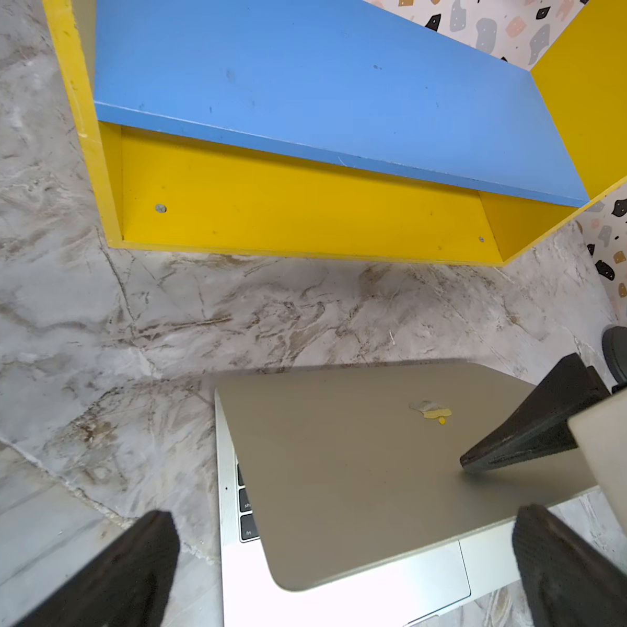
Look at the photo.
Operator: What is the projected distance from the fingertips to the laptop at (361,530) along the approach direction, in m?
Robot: 0.039 m
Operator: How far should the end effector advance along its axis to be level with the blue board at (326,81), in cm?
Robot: 27.7 cm
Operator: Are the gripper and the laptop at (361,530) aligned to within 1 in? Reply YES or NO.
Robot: NO
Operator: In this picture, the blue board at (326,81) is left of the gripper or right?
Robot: Left
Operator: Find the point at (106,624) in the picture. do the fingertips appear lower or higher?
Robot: Higher
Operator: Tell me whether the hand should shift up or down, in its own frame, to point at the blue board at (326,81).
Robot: Up
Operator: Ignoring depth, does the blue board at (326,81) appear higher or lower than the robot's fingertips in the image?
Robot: Higher
